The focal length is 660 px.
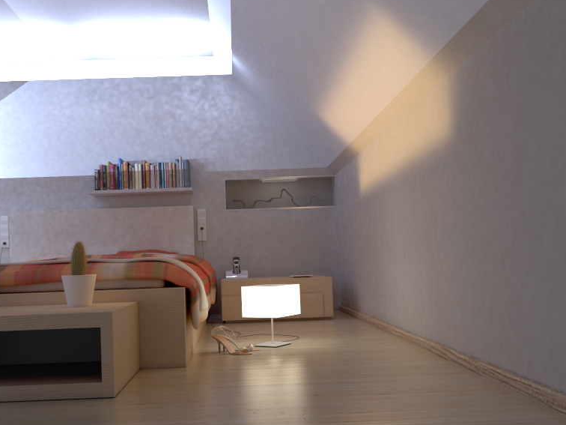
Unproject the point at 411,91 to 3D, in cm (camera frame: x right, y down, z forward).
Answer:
(64, -60, 336)

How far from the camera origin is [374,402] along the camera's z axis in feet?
7.03

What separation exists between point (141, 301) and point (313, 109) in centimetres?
247

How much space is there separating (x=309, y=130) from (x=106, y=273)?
287 centimetres

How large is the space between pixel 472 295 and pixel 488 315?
0.17 metres

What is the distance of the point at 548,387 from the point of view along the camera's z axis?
2.06 meters

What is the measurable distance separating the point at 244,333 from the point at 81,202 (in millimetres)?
2446

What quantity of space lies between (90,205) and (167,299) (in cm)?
327

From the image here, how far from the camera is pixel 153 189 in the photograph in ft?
19.1

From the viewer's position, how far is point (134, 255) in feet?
16.2

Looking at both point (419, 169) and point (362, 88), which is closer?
point (419, 169)

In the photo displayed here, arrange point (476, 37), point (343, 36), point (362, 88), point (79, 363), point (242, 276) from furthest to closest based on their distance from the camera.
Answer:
point (242, 276)
point (362, 88)
point (343, 36)
point (79, 363)
point (476, 37)

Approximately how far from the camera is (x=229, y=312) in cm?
506

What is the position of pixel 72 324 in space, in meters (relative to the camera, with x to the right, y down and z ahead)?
(-0.75, 0.40, 2.33)

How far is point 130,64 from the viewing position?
611 cm

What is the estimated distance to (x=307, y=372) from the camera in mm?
2755

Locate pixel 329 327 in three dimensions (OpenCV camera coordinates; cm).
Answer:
(32, 79, 456)

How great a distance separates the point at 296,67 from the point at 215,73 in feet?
6.04

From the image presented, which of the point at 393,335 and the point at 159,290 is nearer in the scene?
the point at 159,290

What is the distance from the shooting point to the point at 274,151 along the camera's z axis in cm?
614

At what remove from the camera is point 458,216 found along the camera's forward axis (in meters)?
2.84

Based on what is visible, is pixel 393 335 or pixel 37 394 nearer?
pixel 37 394

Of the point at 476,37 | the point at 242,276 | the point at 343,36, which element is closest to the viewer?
the point at 476,37
